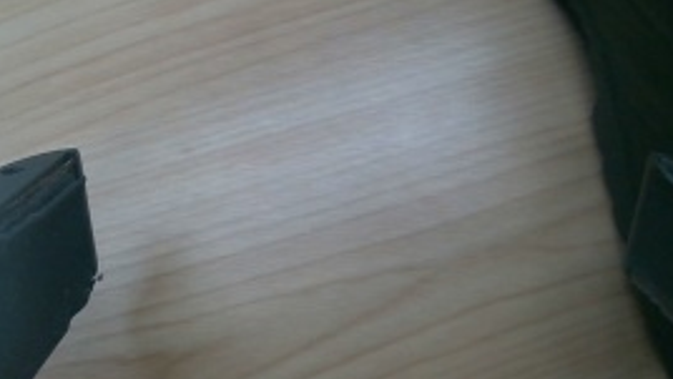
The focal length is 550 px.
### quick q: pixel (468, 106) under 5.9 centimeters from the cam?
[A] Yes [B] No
B

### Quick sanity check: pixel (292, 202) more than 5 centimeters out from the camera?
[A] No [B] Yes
B

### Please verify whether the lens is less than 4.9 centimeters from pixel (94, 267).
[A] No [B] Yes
A

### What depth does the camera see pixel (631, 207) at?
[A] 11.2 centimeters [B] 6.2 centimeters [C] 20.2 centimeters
A

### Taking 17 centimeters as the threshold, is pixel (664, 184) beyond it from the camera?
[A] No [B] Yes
A

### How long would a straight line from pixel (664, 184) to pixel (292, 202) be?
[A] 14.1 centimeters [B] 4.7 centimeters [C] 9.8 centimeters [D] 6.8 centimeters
D

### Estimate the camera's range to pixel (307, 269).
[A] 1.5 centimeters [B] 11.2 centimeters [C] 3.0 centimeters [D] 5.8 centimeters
B

